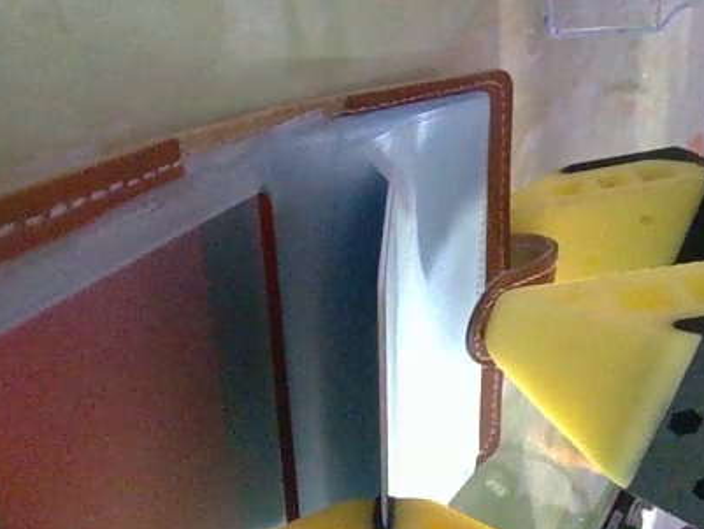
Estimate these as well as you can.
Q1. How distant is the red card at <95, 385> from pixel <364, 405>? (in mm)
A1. ~55 millimeters

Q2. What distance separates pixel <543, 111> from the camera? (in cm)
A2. ~21.3 centimeters

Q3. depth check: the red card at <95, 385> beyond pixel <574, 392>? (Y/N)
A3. N

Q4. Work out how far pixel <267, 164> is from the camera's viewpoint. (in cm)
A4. ~10.9 centimeters

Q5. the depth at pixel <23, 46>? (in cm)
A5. ~7.6 centimeters

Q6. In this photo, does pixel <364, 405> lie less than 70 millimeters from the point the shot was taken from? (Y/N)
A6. N

